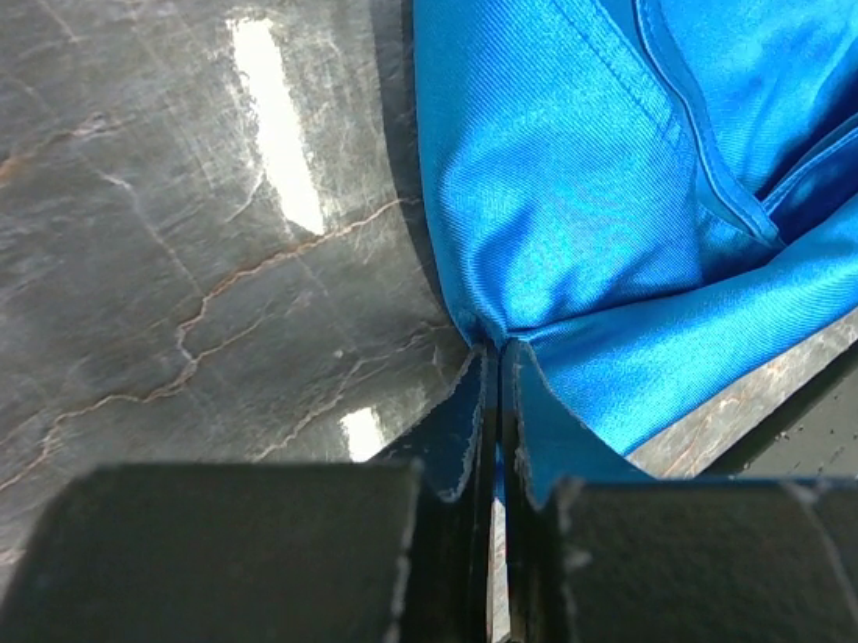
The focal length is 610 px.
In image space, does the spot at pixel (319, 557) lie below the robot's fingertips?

Yes

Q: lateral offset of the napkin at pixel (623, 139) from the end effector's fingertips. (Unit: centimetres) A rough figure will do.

Right: 3 cm

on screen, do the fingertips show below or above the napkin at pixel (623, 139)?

Below

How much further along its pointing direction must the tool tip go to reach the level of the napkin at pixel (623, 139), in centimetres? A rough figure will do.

4 cm

